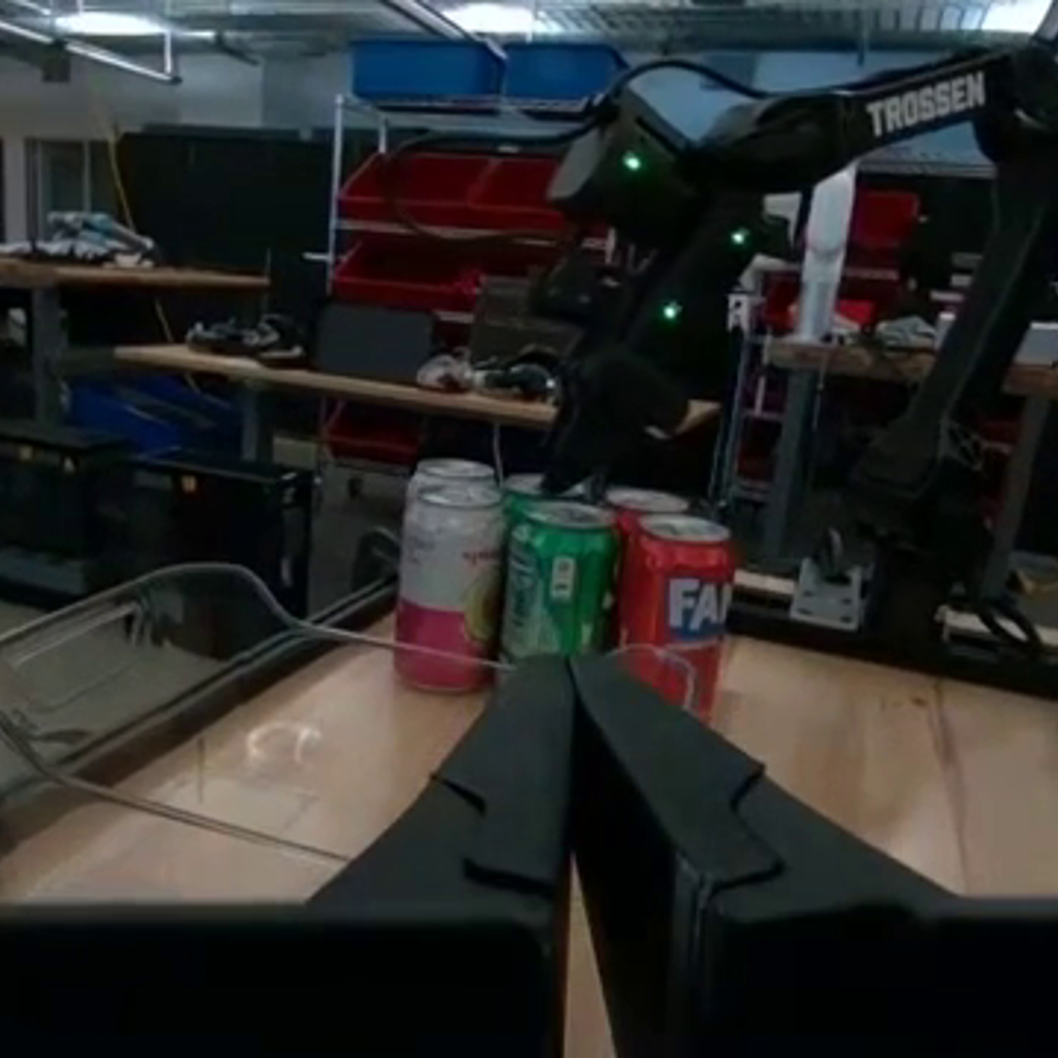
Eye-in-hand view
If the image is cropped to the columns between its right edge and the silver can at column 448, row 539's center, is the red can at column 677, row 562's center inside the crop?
yes
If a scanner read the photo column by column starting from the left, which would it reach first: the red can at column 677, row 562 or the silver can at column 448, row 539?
the silver can
